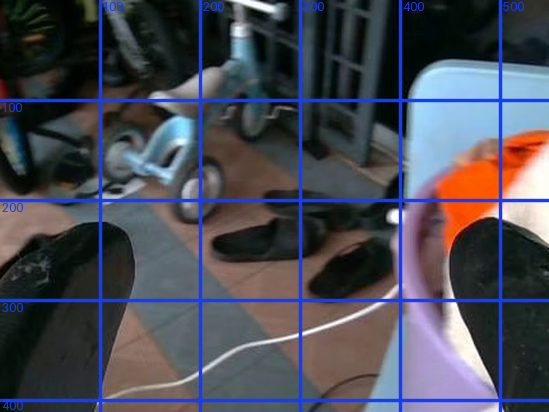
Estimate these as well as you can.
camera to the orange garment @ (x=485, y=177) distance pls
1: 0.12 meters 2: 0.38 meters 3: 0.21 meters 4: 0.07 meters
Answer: 2
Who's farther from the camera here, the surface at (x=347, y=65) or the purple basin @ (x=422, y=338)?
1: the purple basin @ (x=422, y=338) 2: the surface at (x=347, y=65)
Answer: 2
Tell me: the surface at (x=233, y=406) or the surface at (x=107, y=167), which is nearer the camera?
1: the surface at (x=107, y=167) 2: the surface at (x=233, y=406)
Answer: 2
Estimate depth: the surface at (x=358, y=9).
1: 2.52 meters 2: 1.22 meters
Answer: 2
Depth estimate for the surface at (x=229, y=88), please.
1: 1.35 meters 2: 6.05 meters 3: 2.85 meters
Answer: 1
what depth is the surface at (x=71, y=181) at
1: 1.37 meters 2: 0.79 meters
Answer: 1
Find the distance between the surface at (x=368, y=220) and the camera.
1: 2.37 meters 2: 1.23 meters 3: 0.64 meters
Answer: 2
